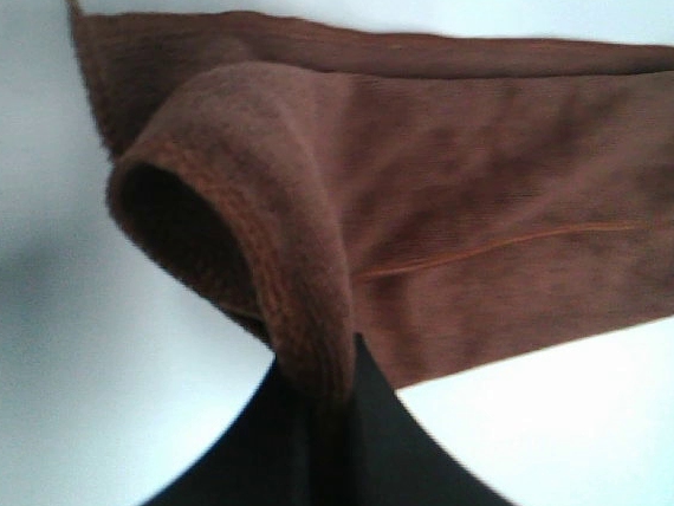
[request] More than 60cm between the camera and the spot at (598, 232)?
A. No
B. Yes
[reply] A
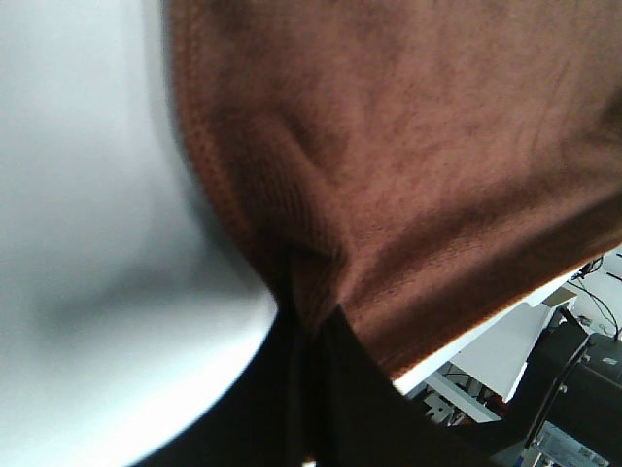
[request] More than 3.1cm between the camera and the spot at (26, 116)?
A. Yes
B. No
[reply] A
